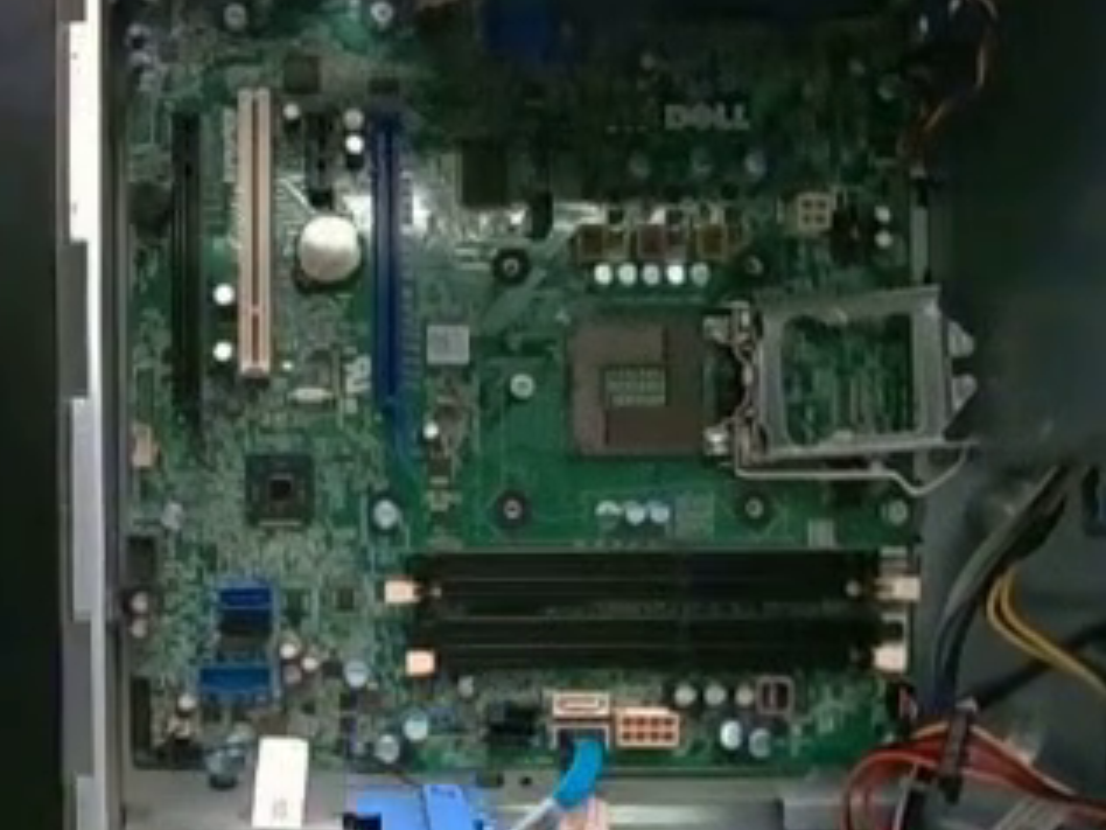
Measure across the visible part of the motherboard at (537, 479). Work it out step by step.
True size ≈ 21.7 cm
Edges: (537, 64), (537, 768)
Apparent size = 768 − 64 = 704 px
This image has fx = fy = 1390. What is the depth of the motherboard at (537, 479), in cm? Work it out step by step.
Distance from the camera = focal length × true size / apparent size = 1390 × 21.7 / 704 = 42.8 cm
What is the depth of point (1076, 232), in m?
0.34
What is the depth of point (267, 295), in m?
0.41
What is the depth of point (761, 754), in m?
0.42
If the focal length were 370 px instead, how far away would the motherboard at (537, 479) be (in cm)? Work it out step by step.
Distance from the camera = focal length × true size / apparent size = 370 × 21.7 / 704 = 11.4 cm
